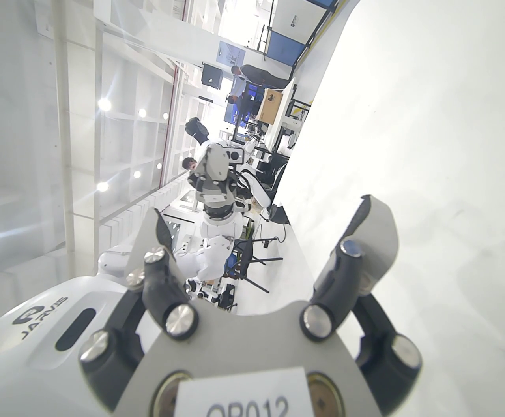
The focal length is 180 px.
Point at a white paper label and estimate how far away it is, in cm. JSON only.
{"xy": [240, 395], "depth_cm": 4.3}
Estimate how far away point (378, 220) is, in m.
0.085
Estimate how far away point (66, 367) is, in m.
0.253
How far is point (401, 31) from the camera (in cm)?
25.8
